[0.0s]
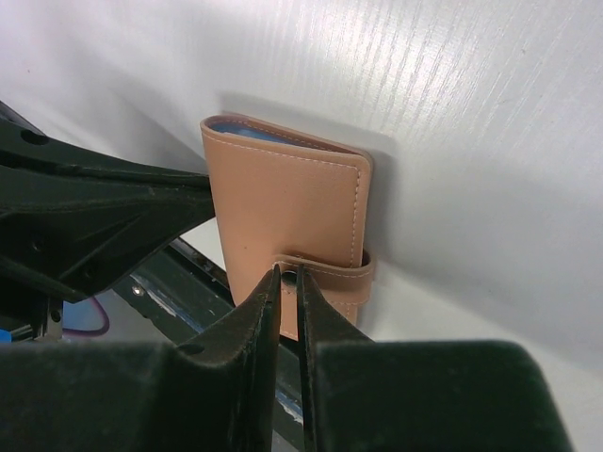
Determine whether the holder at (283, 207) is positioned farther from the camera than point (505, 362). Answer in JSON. {"result": true}
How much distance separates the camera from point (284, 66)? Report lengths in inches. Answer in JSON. {"result_in": 5.3}
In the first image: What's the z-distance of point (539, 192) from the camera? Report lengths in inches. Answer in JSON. {"result_in": 4.1}
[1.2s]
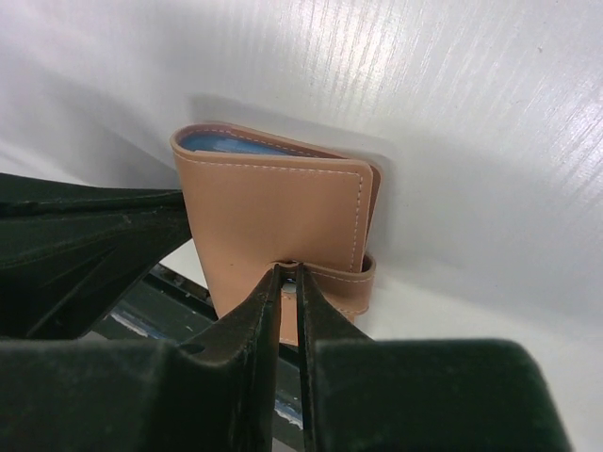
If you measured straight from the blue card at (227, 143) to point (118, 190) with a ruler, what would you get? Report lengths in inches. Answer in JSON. {"result_in": 1.9}
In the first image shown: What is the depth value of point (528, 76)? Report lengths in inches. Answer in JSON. {"result_in": 3.7}
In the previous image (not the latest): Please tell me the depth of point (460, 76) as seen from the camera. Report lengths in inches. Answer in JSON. {"result_in": 4.0}
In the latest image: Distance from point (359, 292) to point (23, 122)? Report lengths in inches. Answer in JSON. {"result_in": 7.7}
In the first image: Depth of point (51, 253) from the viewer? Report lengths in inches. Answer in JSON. {"result_in": 6.1}
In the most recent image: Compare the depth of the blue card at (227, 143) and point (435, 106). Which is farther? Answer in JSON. {"result": "blue card at (227, 143)"}
